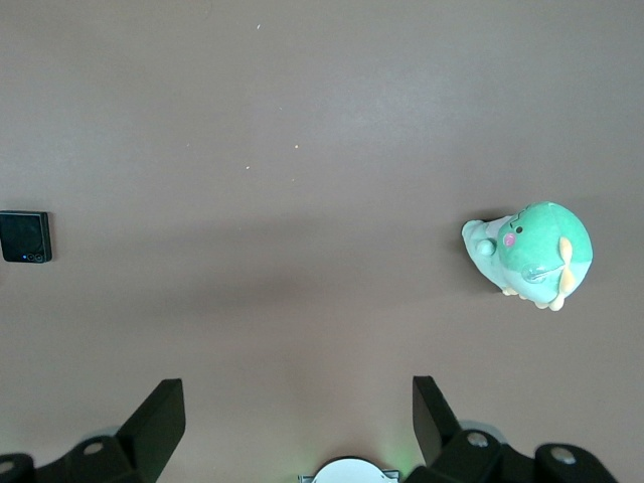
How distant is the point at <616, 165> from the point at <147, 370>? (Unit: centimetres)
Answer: Roughly 84.9 cm.
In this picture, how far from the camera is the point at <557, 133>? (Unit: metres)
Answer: Roughly 0.584 m.
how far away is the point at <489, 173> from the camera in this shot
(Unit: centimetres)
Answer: Roughly 60.0 cm.
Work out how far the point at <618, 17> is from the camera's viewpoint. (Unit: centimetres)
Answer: Roughly 54.5 cm.
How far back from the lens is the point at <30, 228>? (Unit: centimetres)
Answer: Roughly 62.8 cm.
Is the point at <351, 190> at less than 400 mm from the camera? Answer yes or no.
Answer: No.
